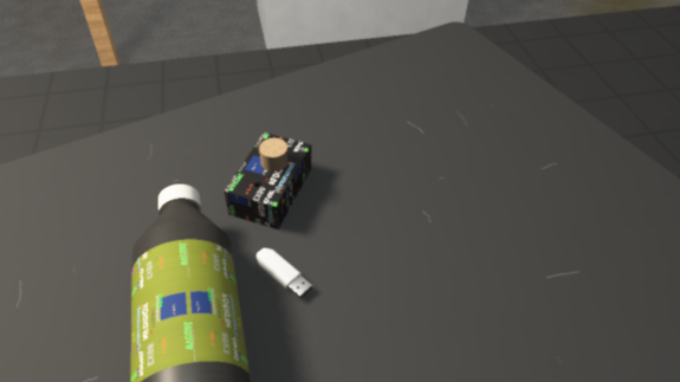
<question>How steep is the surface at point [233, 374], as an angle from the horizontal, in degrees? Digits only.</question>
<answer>51</answer>
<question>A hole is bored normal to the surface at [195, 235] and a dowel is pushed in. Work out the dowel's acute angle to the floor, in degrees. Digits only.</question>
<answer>67</answer>
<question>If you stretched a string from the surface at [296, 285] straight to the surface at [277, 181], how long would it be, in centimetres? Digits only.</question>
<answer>8.5</answer>
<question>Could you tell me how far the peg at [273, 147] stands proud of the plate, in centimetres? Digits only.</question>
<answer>1.6</answer>
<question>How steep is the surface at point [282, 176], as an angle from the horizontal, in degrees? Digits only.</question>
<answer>2</answer>
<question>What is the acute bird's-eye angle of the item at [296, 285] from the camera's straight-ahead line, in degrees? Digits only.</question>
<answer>49</answer>
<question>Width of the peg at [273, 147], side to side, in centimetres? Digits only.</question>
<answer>2.2</answer>
